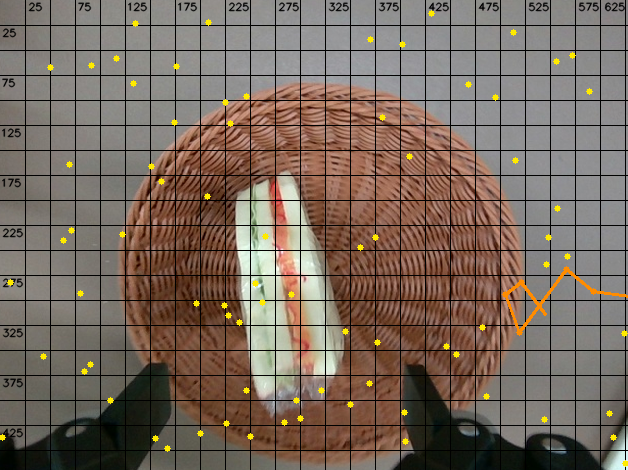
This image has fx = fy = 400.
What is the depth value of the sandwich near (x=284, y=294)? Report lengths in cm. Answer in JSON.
{"result_cm": 24.1}
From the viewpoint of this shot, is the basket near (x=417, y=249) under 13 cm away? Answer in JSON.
{"result": false}
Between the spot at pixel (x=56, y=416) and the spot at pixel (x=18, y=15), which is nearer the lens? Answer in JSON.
{"result": "spot at pixel (x=18, y=15)"}
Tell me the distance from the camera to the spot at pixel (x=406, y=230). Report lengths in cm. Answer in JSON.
{"result_cm": 31.2}
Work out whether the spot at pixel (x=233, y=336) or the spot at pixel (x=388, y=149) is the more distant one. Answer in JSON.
{"result": "spot at pixel (x=233, y=336)"}
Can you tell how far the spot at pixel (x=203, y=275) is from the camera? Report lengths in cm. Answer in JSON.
{"result_cm": 33.1}
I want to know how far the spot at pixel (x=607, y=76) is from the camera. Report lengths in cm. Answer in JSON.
{"result_cm": 29.8}
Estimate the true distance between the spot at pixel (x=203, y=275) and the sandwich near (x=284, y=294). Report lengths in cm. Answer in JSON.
{"result_cm": 11.7}
